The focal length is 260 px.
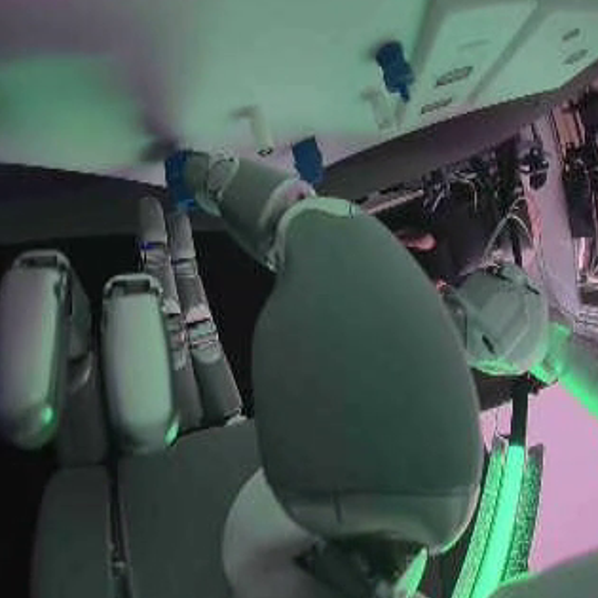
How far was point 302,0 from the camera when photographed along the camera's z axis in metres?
0.058

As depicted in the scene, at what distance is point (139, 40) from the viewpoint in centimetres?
4.8

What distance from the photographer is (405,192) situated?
1362 mm

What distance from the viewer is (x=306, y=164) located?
16.9 cm

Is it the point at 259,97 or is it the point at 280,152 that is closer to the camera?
the point at 259,97

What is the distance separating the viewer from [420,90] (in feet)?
0.404

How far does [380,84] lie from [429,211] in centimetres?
142.0

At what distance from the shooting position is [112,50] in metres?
0.045

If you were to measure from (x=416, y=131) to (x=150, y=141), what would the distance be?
24.2 centimetres

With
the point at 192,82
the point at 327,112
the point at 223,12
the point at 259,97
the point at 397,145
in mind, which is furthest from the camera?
the point at 397,145

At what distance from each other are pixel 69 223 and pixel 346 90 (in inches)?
8.19

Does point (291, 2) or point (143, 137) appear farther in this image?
point (143, 137)

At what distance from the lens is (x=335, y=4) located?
6.2 cm

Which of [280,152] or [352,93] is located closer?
[352,93]

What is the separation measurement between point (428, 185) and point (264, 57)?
1.450m

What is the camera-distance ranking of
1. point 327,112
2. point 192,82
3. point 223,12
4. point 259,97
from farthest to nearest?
point 327,112
point 259,97
point 192,82
point 223,12

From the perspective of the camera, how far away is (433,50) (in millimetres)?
87

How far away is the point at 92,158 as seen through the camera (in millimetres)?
85

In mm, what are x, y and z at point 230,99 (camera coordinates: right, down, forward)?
(-27, -70, 95)

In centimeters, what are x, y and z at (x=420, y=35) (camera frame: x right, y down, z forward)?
(5.9, -8.9, 8.4)

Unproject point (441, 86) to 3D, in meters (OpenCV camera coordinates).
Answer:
(0.091, -0.098, 0.123)

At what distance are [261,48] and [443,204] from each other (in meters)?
1.532

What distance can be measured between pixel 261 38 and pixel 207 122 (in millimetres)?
47
